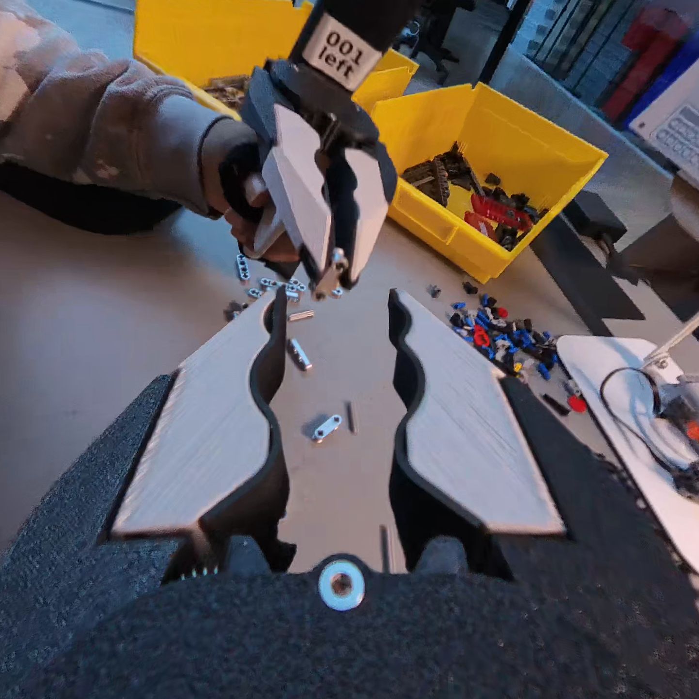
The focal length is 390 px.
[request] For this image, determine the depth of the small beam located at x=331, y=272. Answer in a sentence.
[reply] It's roughly 0.156 meters from the lens.
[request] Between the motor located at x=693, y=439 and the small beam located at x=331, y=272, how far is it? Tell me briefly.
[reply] About 0.382 meters apart.
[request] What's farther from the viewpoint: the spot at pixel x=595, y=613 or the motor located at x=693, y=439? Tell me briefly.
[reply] The motor located at x=693, y=439, by depth.
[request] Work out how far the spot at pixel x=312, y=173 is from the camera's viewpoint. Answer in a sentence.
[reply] The depth is 0.173 meters.
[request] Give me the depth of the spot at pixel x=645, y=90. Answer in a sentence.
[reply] It's 3.982 meters away.
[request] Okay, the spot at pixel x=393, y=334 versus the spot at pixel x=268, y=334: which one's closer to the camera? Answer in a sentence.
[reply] The spot at pixel x=268, y=334 is closer.
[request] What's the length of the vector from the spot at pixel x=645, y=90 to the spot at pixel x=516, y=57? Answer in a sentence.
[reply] The distance is about 1.598 meters.
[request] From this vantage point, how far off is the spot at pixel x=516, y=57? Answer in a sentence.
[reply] The spot at pixel x=516, y=57 sits about 4.795 meters away.
